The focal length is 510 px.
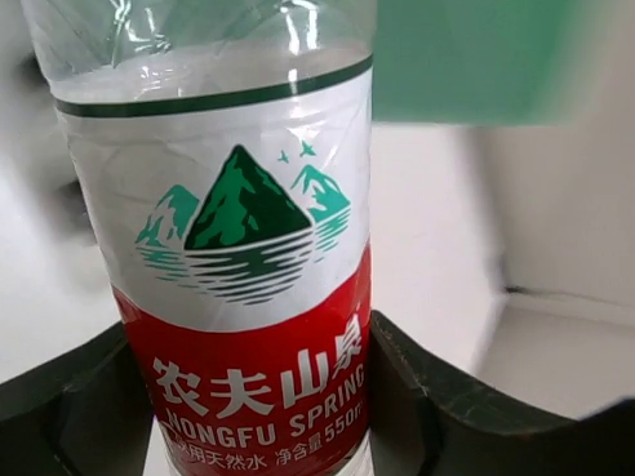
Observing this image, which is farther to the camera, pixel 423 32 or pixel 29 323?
pixel 29 323

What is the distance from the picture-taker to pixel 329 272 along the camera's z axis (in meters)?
0.097

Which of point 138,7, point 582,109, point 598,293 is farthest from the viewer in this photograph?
point 598,293

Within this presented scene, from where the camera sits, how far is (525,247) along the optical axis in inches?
38.40

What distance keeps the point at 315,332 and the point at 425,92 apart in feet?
0.487

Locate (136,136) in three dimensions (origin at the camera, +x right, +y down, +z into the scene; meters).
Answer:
(-0.028, -0.016, 0.076)

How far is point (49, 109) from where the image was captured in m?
0.300

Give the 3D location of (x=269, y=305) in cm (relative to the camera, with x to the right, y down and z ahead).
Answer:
(-0.9, 1.2, 9.0)

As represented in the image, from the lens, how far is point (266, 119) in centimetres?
7.9

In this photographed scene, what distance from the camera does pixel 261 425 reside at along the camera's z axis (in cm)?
10.2

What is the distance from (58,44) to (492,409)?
88mm

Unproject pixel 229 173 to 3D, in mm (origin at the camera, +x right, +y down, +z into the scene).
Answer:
(-14, -10, 79)

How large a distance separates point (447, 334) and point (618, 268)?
1.089 ft

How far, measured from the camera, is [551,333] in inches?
41.45

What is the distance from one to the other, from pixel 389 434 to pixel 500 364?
1.038 meters

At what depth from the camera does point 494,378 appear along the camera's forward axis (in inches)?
40.91

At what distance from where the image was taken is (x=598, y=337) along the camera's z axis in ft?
3.296

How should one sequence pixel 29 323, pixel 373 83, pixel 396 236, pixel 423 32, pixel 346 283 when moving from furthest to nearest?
pixel 396 236, pixel 29 323, pixel 373 83, pixel 423 32, pixel 346 283

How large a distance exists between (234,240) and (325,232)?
0.059 ft

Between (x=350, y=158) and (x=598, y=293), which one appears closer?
(x=350, y=158)

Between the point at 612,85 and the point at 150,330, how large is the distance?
732 millimetres

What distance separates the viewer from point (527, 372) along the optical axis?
1.021 meters

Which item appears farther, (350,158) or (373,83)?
(373,83)
